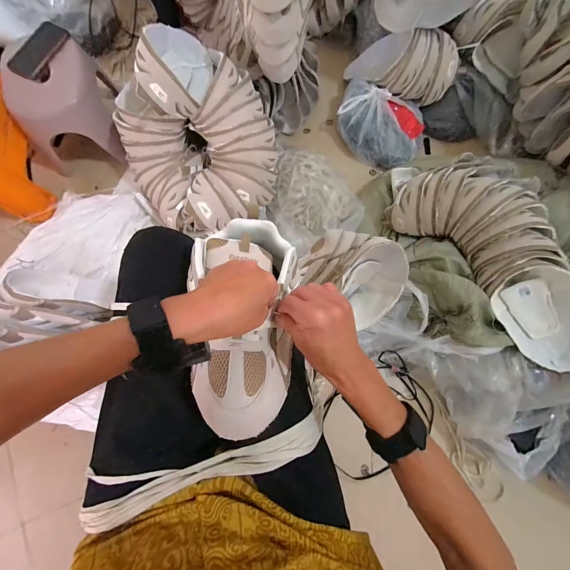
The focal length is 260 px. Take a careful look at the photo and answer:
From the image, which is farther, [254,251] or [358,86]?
[358,86]

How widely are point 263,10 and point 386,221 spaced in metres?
0.515

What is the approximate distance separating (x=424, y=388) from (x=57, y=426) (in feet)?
3.051

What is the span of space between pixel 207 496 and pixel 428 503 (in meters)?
0.222

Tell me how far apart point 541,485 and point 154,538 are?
0.906m

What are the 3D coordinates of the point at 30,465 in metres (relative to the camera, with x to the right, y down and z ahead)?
(-0.597, 0.424, 0.620)

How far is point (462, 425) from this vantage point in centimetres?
56.8

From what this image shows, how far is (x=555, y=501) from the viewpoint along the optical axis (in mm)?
652

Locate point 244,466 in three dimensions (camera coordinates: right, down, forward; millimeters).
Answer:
(-45, 202, 294)

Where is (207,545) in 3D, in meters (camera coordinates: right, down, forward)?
(-0.072, 0.242, 0.246)

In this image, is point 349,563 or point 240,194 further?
point 240,194

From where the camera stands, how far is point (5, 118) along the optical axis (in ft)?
2.170

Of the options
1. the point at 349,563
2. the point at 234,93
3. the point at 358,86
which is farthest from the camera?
the point at 358,86

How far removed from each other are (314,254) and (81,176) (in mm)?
700

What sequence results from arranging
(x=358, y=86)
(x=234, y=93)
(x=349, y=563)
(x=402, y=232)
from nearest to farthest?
1. (x=349, y=563)
2. (x=234, y=93)
3. (x=402, y=232)
4. (x=358, y=86)

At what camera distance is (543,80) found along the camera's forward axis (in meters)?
0.670

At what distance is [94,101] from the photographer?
27.78 inches

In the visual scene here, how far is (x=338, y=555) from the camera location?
272 mm

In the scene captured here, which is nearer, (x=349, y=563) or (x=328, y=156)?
(x=349, y=563)

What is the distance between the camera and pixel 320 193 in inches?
28.47

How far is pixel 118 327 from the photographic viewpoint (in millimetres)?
170

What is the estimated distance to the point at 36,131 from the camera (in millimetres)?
723

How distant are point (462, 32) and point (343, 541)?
1147 mm
